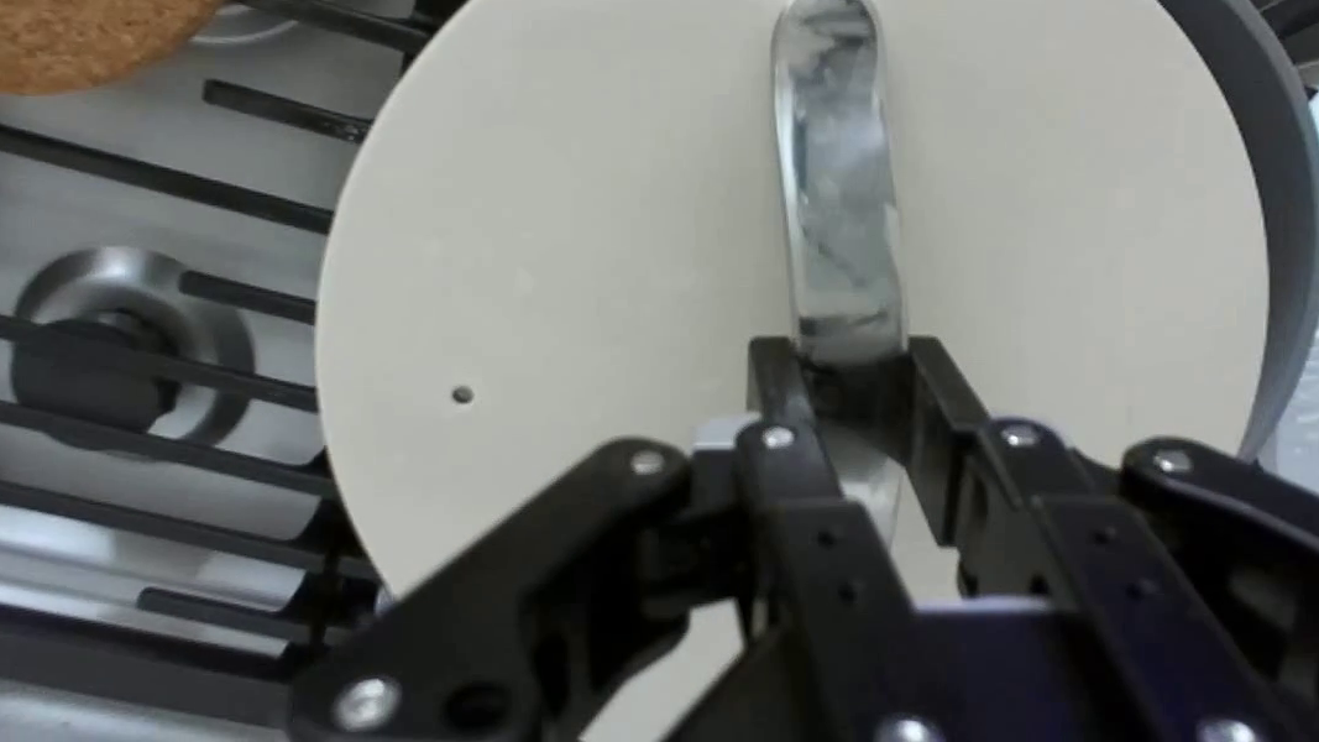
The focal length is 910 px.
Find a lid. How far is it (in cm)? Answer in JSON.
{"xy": [596, 198], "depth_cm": 17.5}
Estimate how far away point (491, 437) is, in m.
0.186
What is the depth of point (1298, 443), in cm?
26.0
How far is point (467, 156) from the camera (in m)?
0.172
